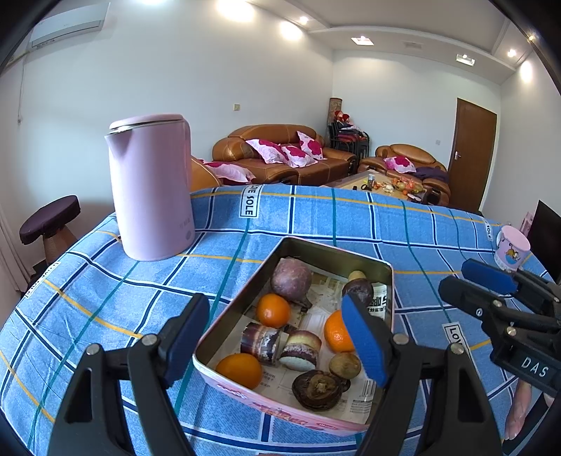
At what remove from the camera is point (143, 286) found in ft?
0.816

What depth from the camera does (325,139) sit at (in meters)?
3.842

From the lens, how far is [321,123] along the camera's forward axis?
3.739 m

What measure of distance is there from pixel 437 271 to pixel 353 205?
20.4 cm

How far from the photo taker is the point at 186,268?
290 mm

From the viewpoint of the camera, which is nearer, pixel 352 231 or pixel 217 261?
pixel 217 261

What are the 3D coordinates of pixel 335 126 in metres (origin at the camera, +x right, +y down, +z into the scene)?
(1.148, -2.124, 3.476)

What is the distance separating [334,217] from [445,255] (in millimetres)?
253

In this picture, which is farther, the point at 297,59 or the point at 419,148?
the point at 419,148

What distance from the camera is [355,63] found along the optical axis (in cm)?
303.2

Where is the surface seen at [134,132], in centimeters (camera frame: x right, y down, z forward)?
(-17.7, -13.7, 20.4)

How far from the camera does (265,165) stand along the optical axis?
202.6cm

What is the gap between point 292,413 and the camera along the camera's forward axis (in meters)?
0.109

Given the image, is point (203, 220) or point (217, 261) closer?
point (217, 261)

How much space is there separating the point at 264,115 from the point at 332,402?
125.45 inches

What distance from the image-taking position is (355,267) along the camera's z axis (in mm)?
268

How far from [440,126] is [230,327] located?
4.472 metres

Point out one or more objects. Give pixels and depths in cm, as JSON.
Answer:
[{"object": "round purple fruit", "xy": [291, 279], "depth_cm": 22.0}]
